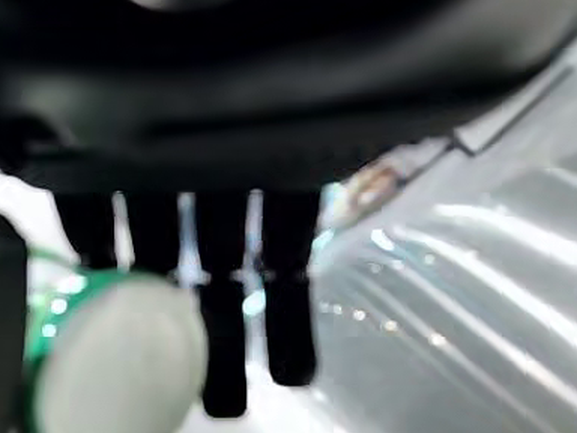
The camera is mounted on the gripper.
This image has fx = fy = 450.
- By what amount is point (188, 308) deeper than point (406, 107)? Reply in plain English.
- Compared with point (406, 107), point (188, 308) is farther from the lens by 38 mm.
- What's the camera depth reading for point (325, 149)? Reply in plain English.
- The depth of point (325, 149) is 66 mm.
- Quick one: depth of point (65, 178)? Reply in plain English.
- In this image, the depth of point (65, 178) is roughly 62 mm.
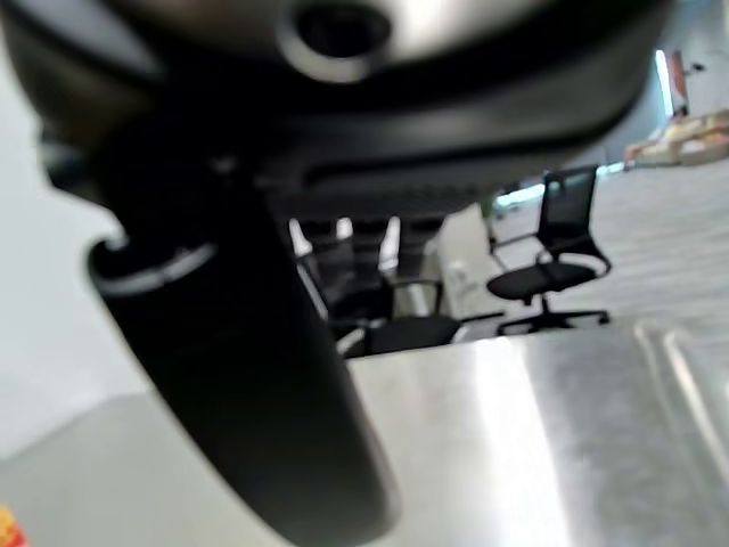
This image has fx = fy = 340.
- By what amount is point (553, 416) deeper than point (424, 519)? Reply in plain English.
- Compared with point (424, 519), point (553, 416) is farther from the lens by 49 mm.
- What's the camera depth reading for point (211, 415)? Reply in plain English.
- The depth of point (211, 415) is 71 mm.
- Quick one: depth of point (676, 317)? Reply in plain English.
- In this image, the depth of point (676, 317) is roughly 1622 mm.
